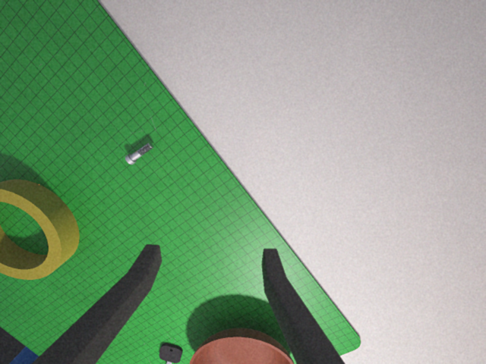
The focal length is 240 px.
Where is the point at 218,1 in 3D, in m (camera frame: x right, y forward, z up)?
(-0.018, 0.175, 0.132)

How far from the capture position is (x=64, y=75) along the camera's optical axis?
198 millimetres

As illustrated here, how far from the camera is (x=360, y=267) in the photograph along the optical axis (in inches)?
9.52

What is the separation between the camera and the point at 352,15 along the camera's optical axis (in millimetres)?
172

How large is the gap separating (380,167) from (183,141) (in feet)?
0.563

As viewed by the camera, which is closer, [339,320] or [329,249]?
[329,249]

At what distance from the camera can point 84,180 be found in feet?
0.754

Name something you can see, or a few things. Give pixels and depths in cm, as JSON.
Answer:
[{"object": "bowl", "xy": [241, 349], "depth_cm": 28.4}, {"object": "bolt", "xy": [138, 153], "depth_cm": 20.8}, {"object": "key", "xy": [170, 353], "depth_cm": 29.7}]

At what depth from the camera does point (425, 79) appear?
0.182m

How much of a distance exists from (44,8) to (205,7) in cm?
12.4

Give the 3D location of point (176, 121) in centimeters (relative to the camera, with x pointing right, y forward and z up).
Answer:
(-5.7, 20.4, 5.2)

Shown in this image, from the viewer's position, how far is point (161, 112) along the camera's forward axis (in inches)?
7.97

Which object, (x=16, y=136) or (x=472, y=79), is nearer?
(x=472, y=79)

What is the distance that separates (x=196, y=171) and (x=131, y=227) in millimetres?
95

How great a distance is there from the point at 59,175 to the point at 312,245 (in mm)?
256

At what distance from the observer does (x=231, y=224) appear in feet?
0.766

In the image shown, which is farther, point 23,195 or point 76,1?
point 23,195

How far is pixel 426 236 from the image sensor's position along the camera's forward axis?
225 millimetres
